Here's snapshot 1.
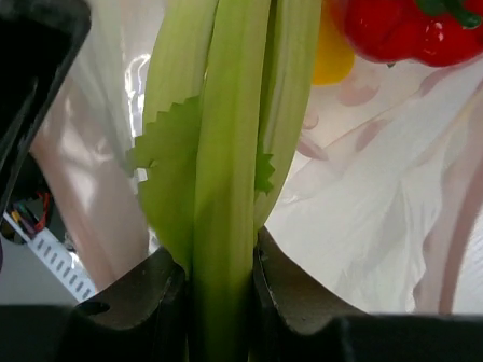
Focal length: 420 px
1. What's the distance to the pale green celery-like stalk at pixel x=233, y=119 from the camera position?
About 10.5 centimetres
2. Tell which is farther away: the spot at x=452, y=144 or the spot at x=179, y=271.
The spot at x=452, y=144
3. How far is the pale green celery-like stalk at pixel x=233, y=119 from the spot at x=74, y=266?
About 41.0 centimetres
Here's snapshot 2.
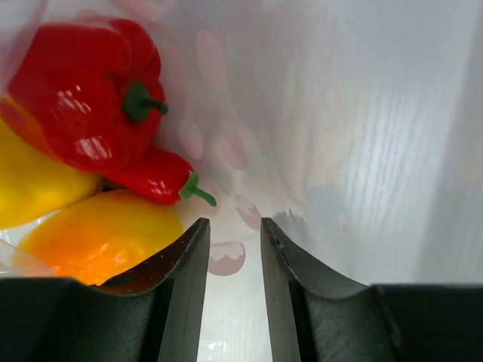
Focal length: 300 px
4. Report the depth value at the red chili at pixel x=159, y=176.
About 15.9 centimetres
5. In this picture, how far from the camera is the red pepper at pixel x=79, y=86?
About 11.7 centimetres
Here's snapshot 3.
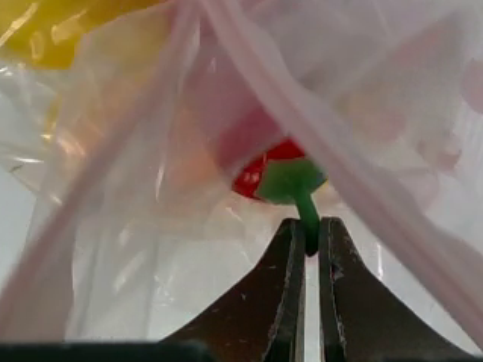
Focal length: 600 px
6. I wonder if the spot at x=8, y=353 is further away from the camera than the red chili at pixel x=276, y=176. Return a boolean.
False
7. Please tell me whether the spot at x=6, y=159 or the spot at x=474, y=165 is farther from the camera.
The spot at x=6, y=159
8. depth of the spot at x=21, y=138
About 30.1 centimetres
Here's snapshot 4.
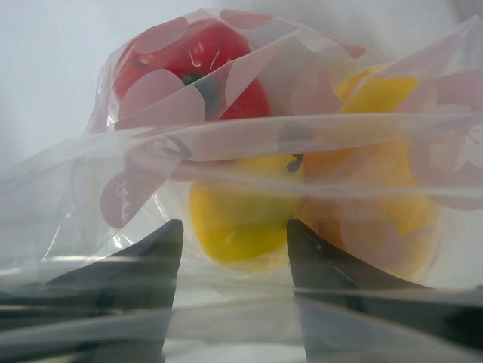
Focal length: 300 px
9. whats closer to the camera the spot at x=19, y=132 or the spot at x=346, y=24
The spot at x=346, y=24
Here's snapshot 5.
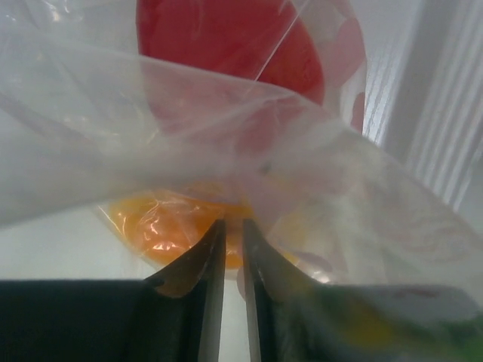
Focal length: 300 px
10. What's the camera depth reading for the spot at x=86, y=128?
About 19.9 centimetres
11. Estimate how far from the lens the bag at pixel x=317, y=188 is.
About 19.5 centimetres
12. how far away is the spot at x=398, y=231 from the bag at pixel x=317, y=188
About 6.5 centimetres
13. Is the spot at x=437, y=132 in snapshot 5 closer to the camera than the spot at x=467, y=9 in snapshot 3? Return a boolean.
True
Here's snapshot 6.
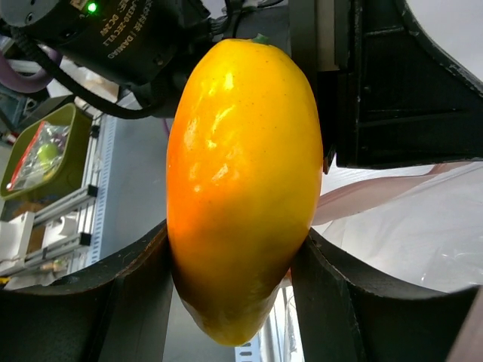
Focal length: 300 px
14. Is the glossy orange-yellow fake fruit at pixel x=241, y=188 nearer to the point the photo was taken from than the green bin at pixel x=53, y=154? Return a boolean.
True
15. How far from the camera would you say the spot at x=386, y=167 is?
About 14.6 centimetres
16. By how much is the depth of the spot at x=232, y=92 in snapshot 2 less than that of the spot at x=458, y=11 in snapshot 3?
5.8 centimetres
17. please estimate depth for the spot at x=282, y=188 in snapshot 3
About 15.7 centimetres
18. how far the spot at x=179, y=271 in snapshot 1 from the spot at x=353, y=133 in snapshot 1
About 23.9 centimetres
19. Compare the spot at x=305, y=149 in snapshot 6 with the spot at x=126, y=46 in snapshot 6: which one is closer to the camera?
The spot at x=305, y=149 in snapshot 6
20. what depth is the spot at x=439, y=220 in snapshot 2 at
About 18.1 centimetres
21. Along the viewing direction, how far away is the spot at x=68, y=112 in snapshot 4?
About 31.2 centimetres
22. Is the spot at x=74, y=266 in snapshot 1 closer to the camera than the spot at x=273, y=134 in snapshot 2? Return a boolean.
False
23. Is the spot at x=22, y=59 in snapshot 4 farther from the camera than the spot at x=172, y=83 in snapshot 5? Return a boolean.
True
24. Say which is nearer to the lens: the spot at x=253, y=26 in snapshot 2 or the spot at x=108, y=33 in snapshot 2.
The spot at x=108, y=33 in snapshot 2
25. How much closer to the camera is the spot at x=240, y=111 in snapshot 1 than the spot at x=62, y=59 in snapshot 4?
19.4 centimetres
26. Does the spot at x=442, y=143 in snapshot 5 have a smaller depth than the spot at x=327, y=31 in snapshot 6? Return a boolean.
False
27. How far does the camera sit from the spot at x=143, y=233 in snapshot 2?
About 15.5 centimetres
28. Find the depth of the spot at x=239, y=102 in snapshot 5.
About 17.0 centimetres
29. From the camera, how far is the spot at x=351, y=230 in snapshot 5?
About 20.2 centimetres
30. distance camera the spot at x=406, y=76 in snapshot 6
About 12.9 centimetres
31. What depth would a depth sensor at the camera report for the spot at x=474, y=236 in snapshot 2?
About 18.0 centimetres
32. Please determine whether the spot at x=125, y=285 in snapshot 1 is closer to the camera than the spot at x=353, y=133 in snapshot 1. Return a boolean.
True
